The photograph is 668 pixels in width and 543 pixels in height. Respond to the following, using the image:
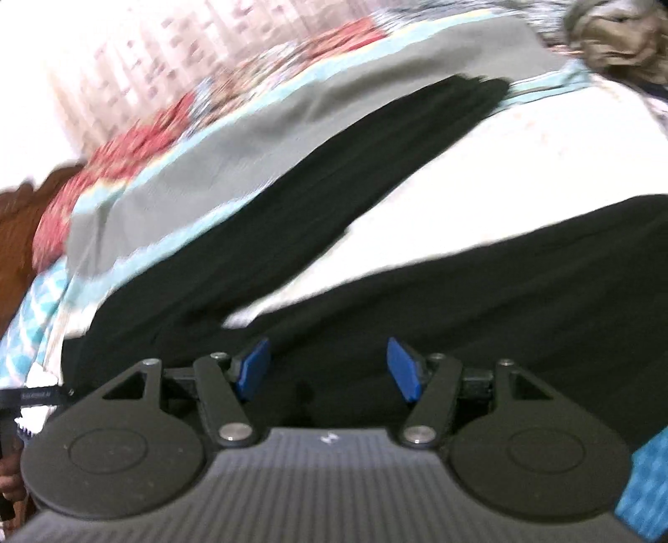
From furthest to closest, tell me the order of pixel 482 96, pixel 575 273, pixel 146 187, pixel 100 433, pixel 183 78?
pixel 183 78, pixel 146 187, pixel 482 96, pixel 575 273, pixel 100 433

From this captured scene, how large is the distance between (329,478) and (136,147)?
1215 mm

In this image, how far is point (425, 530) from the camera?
0.032 m

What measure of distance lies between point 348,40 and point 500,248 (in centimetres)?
89.0

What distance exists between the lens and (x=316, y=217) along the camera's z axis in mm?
313

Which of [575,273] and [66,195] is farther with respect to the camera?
[66,195]

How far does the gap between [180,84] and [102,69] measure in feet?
1.457

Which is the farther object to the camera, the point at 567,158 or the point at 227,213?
the point at 227,213

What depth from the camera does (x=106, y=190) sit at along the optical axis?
0.750 metres

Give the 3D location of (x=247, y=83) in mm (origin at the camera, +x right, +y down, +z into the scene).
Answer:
(-260, -601, 838)

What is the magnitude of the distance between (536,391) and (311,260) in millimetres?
237

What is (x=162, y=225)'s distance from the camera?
23.73 inches

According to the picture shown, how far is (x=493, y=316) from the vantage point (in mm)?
164

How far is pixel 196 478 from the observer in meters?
0.042

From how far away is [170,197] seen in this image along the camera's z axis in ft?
2.091

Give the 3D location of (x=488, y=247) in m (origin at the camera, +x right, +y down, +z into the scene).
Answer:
(0.111, -0.017, 0.196)

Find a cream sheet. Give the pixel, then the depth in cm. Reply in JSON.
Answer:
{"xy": [522, 167], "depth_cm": 22.8}

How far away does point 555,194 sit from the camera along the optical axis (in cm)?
19.1
